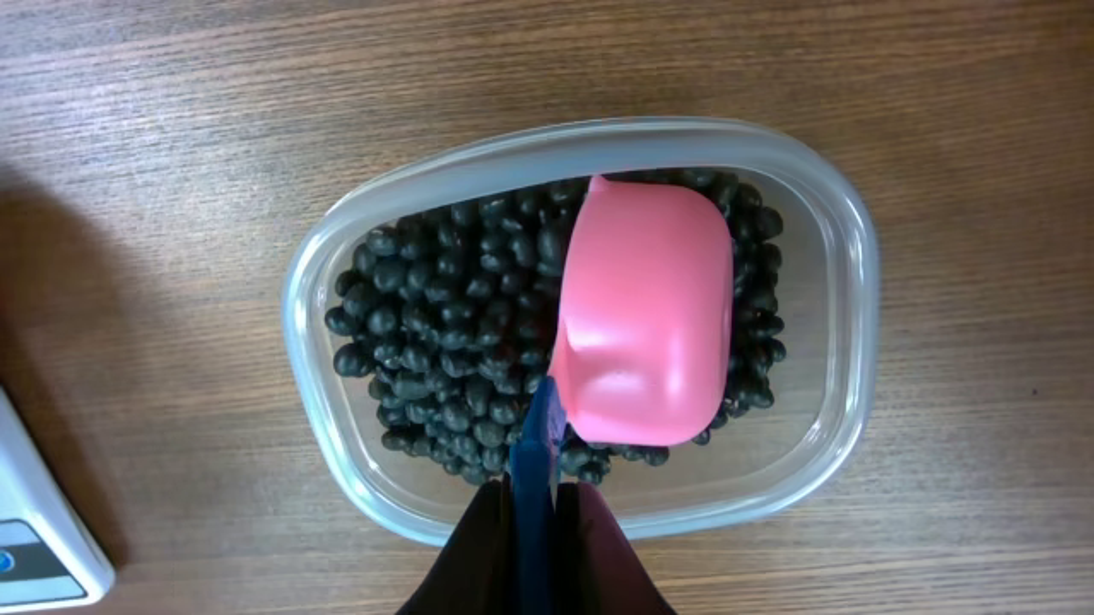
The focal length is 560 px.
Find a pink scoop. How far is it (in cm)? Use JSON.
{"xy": [640, 361], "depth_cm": 12.8}
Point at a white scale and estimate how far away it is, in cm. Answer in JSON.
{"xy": [55, 566], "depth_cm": 25.9}
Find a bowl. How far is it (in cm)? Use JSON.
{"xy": [701, 487], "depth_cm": 25.0}
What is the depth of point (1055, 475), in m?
0.242
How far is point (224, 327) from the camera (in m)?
0.233
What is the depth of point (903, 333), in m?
0.223
